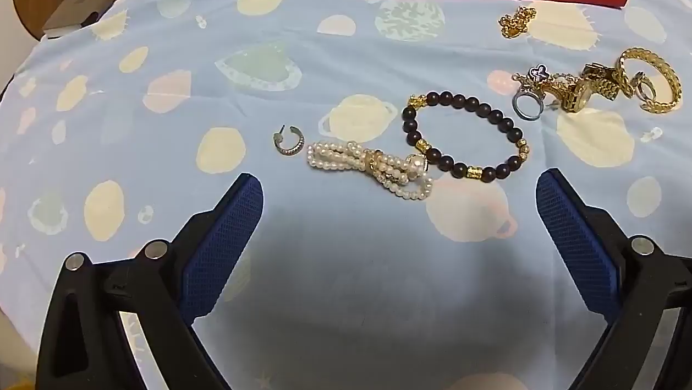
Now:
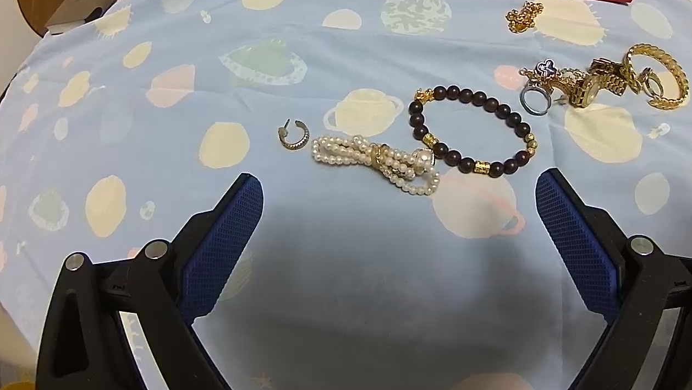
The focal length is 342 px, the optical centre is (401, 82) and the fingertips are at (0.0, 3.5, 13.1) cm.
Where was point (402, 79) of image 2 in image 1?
[397, 85]
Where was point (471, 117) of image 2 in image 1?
[463, 122]
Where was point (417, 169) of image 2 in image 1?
[410, 175]
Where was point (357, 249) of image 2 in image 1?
[352, 251]
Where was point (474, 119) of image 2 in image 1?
[467, 124]
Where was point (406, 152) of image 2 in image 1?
[399, 158]
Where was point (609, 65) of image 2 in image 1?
[602, 69]
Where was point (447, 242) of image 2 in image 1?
[442, 245]
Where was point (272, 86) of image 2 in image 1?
[267, 91]
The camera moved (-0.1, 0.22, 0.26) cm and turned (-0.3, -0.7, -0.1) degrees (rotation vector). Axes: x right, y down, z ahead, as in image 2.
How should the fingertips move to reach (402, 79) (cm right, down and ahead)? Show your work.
Match in image 1: (397, 85)
Lens distortion: small
Corrected for the turn = (397, 85) rotated by (0.3, 0.7, 0.1) degrees = (401, 83)
Parallax in y = 83 - 79 = 4 px, too small to triangulate
Depth by eye ~ 21.0 cm
Right of the camera = (x - centre x) * depth / focal length = (402 - 401) * 21.0 / 342 = 0.1 cm
Down from the camera = (y - centre y) * depth / focal length = (79 - 82) * 21.0 / 342 = -0.2 cm
From the fingertips = (right, down, depth) - fingertips = (0.1, -0.2, 21.0) - (0.0, 3.5, 13.1) = (0.1, -3.7, 7.9) cm
Between the fingers? no
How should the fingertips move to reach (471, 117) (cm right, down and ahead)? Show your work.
Match in image 1: (463, 122)
Lens distortion: small
Corrected for the turn = (463, 122) rotated by (0.3, 0.7, 0.1) degrees = (467, 120)
Parallax in x = 467 - 471 = -4 px, too small to triangulate
Depth by eye ~ 19.2 cm
Right of the camera = (x - centre x) * depth / focal length = (471 - 401) * 19.2 / 342 = 3.9 cm
Down from the camera = (y - centre y) * depth / focal length = (117 - 82) * 19.2 / 342 = 2.0 cm
From the fingertips = (right, down, depth) - fingertips = (3.9, 2.0, 19.2) - (0.0, 3.5, 13.1) = (3.9, -1.5, 6.1) cm
Between the fingers? no
